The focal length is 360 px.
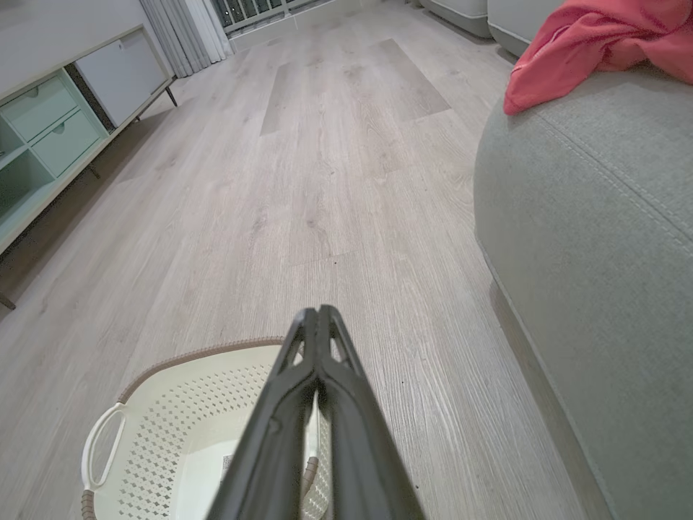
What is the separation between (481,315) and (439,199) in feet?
1.177

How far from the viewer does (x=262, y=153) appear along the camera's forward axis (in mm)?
1442

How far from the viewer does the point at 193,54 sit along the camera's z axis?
3.313m

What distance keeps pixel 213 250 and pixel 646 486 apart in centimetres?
96.1

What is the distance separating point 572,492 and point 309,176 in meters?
0.994

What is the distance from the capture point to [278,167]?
1289 mm

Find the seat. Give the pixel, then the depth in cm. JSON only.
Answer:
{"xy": [647, 238], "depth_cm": 24.8}

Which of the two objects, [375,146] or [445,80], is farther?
[445,80]

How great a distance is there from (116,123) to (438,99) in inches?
61.49

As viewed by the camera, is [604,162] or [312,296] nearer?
[604,162]

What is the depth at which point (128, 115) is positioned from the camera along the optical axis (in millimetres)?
1858

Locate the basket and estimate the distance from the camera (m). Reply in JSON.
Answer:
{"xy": [185, 433], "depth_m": 0.562}

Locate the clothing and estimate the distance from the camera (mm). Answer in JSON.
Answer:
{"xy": [604, 43], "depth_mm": 334}

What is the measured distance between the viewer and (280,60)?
267.7 cm

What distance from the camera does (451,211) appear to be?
849 mm

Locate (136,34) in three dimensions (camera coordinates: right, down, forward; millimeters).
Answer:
(-1292, -1398, 2089)

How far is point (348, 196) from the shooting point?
102.5cm

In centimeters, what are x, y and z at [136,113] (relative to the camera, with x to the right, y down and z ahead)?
(-119.9, -84.2, 195.5)

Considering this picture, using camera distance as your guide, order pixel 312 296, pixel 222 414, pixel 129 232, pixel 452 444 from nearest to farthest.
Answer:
pixel 452 444 < pixel 222 414 < pixel 312 296 < pixel 129 232

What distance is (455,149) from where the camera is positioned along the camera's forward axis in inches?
41.27
